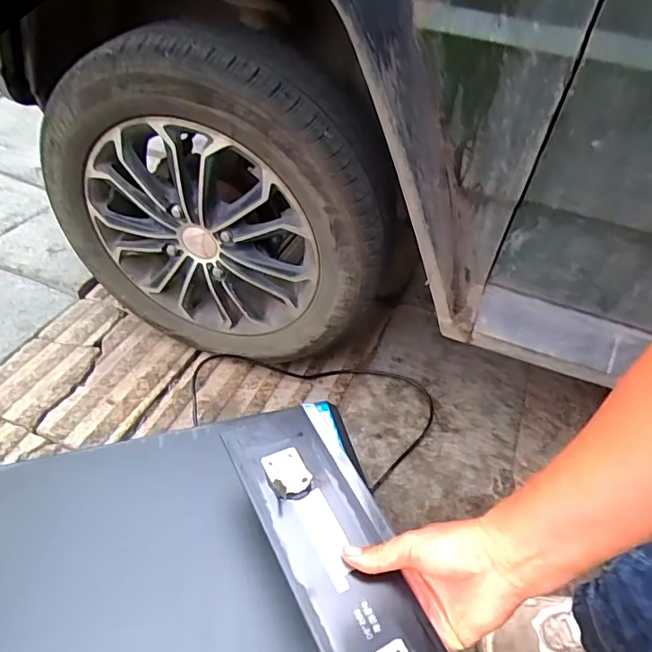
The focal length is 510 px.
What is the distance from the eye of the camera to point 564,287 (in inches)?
28.43

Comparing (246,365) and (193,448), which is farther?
(246,365)

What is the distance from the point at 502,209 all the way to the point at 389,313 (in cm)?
48.3

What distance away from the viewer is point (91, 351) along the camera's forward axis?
102.4 centimetres

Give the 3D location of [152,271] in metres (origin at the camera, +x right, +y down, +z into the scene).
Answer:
(-0.311, -0.097, 0.920)

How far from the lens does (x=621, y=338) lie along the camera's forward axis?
2.352 feet

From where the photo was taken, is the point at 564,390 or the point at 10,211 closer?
the point at 564,390

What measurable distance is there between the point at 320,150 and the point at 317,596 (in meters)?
0.501

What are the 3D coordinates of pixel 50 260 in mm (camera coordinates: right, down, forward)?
(-686, -164, 1277)

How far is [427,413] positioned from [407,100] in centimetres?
55.8

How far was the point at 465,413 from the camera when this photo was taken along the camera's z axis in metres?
0.953

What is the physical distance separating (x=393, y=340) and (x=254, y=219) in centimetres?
43.4

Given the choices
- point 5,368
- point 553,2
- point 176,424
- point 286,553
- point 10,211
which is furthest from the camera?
point 10,211

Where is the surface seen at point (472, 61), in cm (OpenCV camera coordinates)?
(15.9, -28.8, 55.7)

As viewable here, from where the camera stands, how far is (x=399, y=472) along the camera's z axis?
0.856 m

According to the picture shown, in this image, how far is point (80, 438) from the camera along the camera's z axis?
34.44 inches

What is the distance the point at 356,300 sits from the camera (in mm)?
783

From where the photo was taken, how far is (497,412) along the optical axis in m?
0.958

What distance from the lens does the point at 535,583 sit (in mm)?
328

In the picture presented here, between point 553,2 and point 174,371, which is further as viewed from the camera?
point 174,371

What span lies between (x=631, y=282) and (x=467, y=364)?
42.4cm

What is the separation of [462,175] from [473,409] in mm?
480

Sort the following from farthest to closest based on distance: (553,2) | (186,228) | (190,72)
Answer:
1. (186,228)
2. (190,72)
3. (553,2)
